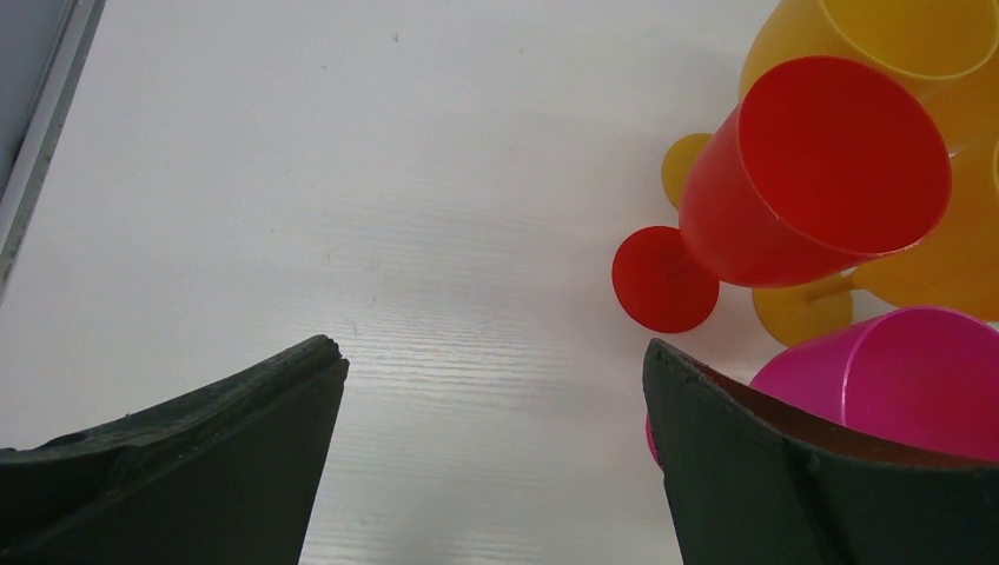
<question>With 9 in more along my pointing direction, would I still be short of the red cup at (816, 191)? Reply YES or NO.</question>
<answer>NO</answer>
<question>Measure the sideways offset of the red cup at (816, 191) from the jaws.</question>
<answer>It comes to 0.139 m right.</answer>
